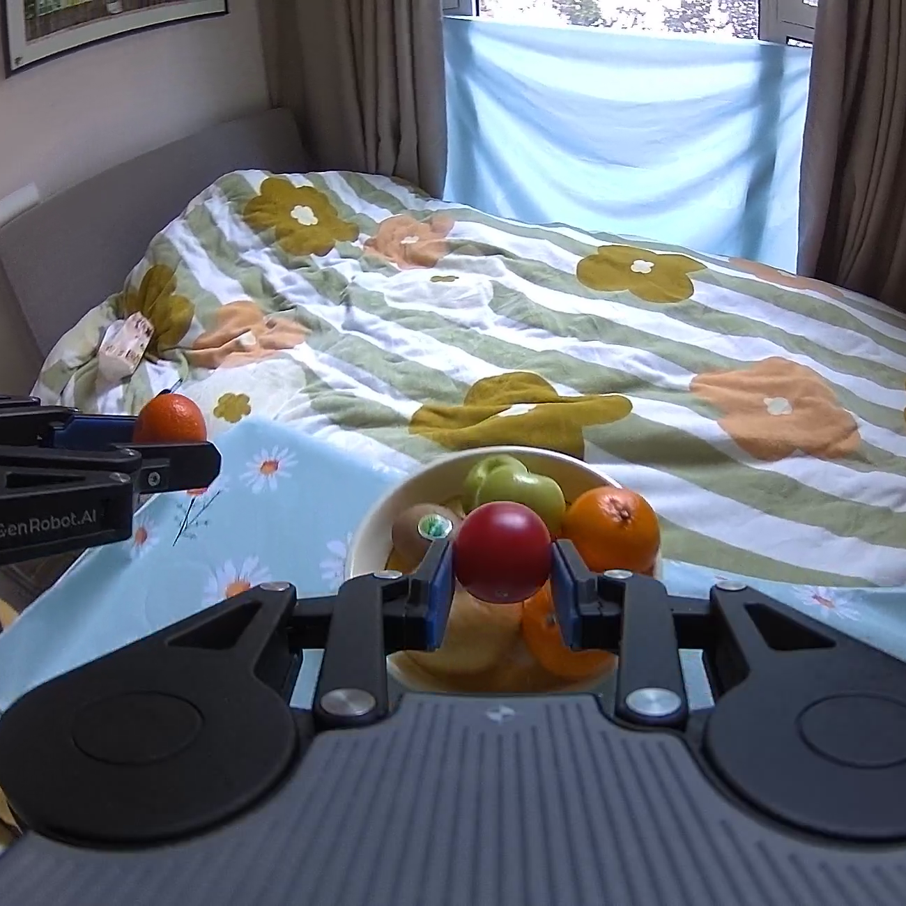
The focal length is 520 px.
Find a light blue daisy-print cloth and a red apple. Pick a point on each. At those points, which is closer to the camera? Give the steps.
Light blue daisy-print cloth: at (262, 516), depth ≈ 39.3 cm
Red apple: at (504, 553), depth ≈ 13.2 cm
Comparison: 13.2 < 39.3
Closer: red apple
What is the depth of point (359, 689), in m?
0.060
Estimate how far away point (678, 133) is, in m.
1.234
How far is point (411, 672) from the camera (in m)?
0.264
